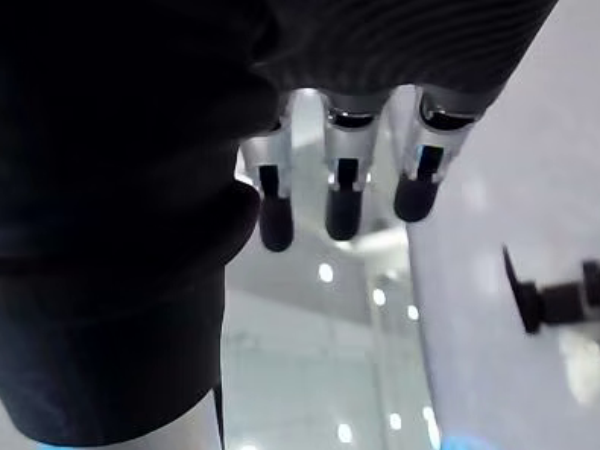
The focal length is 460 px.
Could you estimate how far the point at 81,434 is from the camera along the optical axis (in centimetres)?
6.3

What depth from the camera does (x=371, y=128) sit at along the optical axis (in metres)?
0.140

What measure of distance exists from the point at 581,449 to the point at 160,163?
57.7cm

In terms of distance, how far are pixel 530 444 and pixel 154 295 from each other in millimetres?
568

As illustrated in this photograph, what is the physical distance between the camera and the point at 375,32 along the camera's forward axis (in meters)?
0.076

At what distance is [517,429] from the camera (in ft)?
1.631

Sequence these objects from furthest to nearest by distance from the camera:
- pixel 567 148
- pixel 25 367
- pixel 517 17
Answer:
pixel 567 148 → pixel 517 17 → pixel 25 367

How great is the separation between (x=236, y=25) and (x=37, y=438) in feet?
0.200

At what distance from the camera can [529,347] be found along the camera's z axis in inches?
20.22

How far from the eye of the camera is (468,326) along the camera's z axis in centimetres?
55.9

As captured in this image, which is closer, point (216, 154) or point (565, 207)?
point (216, 154)

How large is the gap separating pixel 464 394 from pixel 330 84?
21.75 inches

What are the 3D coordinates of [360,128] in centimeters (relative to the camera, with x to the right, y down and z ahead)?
(1.8, -2.8, 13.9)

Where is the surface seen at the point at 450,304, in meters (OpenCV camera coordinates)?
(0.197, 0.103, 0.578)

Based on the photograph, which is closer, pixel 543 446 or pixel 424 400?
pixel 543 446

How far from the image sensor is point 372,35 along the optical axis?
0.077 m

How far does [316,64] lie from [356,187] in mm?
87

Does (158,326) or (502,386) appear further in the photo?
(502,386)

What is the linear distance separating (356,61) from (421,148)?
7.3cm

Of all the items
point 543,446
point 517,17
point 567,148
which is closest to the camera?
point 517,17

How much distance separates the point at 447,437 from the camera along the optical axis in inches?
21.24

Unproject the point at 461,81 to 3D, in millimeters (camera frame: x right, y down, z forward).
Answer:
(32, -28, 92)

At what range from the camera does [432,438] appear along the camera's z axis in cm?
55.0
